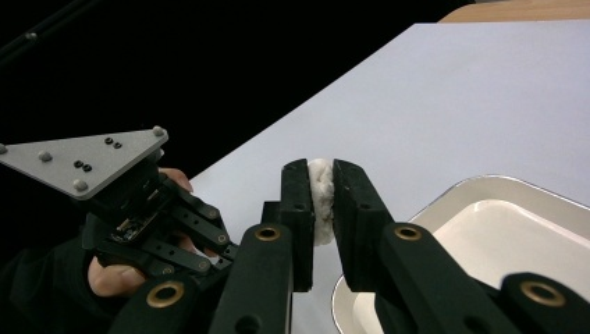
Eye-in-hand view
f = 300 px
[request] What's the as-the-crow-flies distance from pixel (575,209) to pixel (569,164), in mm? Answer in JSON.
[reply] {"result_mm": 56}
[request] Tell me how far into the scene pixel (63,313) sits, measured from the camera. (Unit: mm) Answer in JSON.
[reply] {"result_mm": 267}
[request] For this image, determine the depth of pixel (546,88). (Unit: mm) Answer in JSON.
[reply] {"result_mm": 270}
